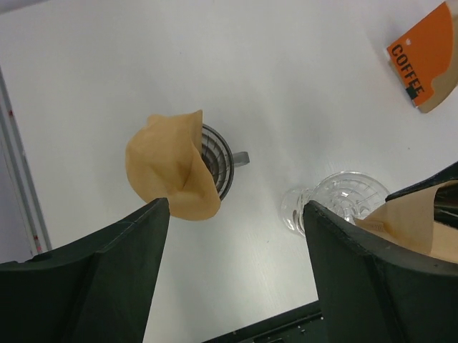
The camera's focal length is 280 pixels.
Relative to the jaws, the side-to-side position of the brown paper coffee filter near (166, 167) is 0.078 meters left.
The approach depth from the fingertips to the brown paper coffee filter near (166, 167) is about 0.128 meters.
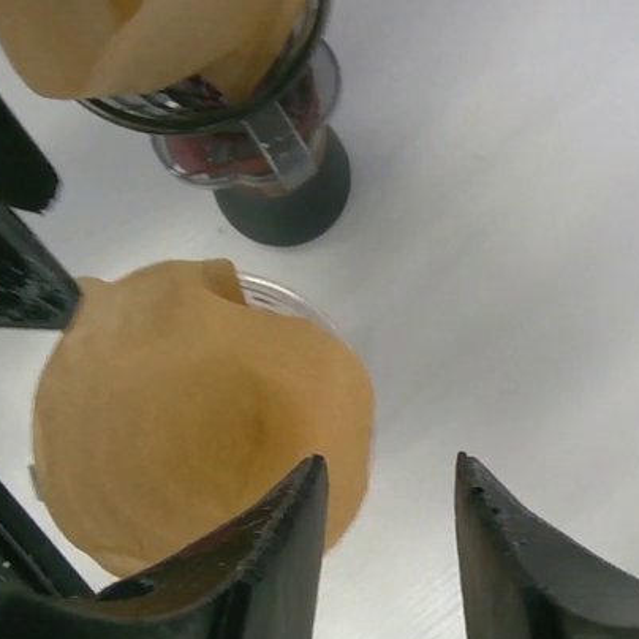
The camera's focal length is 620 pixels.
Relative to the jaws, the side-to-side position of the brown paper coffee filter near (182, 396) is 0.064 meters left.
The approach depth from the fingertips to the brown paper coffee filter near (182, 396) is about 0.037 meters.
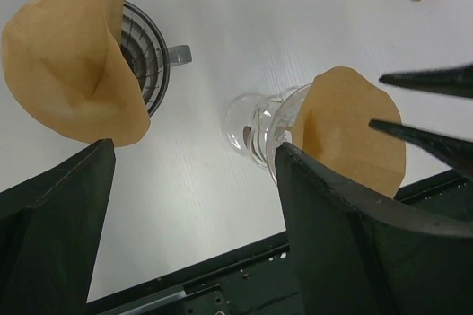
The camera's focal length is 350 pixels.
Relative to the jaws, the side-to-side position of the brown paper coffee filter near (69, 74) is 0.094 meters left.
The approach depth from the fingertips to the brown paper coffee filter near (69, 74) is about 0.108 meters.
